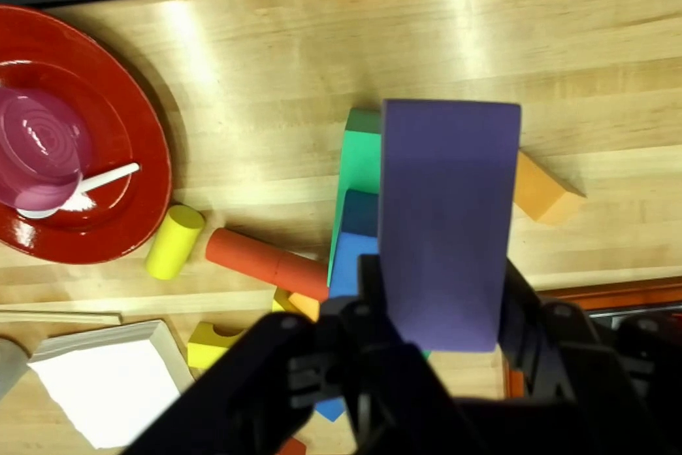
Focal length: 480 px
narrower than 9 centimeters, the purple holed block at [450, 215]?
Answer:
yes
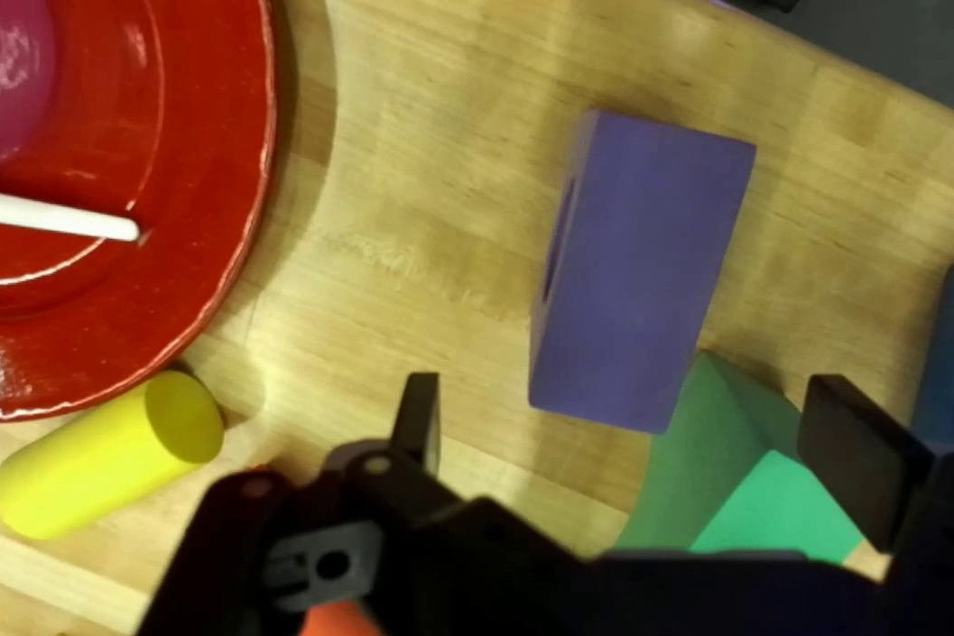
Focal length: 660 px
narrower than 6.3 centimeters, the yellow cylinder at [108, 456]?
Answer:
yes
